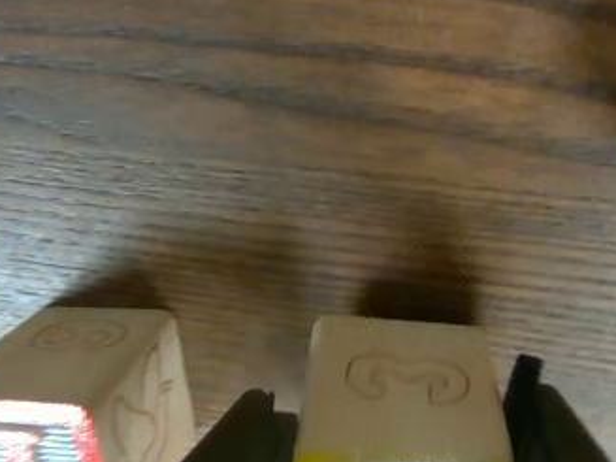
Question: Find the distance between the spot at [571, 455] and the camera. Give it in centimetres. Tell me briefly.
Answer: 6.7 centimetres.

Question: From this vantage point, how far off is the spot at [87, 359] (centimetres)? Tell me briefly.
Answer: The camera is 10.9 centimetres from the spot at [87, 359].

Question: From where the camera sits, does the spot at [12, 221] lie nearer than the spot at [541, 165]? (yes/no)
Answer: No.

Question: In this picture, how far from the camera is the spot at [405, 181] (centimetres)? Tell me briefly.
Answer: Looks like 10.2 centimetres.

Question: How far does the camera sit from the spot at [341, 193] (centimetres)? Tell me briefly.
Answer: About 10.6 centimetres.

